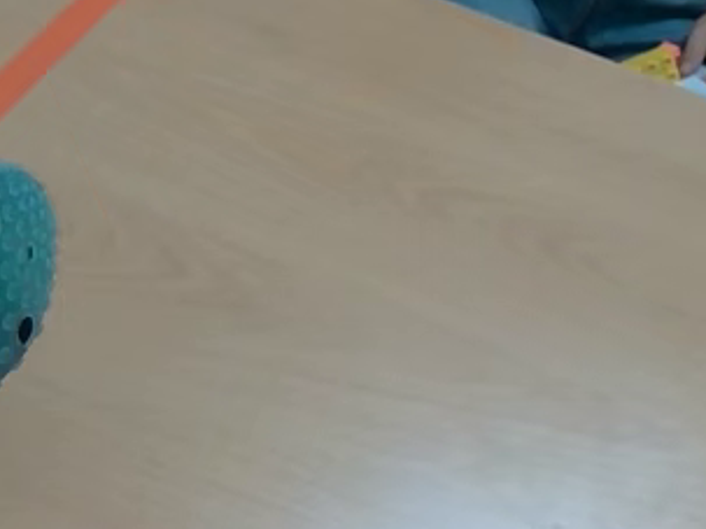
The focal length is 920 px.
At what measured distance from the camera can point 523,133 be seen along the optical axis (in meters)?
0.534

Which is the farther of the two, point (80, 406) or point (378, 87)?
point (378, 87)

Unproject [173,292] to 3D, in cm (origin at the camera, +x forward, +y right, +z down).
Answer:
(42.8, -7.8, 1.2)

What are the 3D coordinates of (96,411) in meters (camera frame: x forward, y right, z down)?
(0.387, -0.099, 0.057)

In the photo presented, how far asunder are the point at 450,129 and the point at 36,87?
220 millimetres

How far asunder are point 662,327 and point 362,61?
0.238m

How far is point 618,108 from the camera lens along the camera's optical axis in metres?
0.566

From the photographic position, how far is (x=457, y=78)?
21.92 inches

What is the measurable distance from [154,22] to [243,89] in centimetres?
7.3

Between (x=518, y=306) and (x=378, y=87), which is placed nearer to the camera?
(x=518, y=306)

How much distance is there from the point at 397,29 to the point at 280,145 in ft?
0.450

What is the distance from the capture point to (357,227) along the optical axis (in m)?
0.468

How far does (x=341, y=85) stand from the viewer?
53.3 cm

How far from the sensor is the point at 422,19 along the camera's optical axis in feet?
1.931

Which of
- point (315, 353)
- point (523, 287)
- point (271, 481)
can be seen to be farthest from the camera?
point (523, 287)

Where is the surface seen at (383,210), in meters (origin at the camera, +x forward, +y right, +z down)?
(0.477, 0.016, -0.028)

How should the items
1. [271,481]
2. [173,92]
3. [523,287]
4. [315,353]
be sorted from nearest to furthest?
[271,481] → [315,353] → [523,287] → [173,92]

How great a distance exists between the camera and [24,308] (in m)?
0.118

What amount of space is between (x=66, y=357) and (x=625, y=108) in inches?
14.25

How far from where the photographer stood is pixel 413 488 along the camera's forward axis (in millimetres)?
385

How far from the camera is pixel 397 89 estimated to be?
0.540 meters

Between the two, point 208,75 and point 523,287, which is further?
point 208,75

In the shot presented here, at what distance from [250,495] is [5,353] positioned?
270 mm
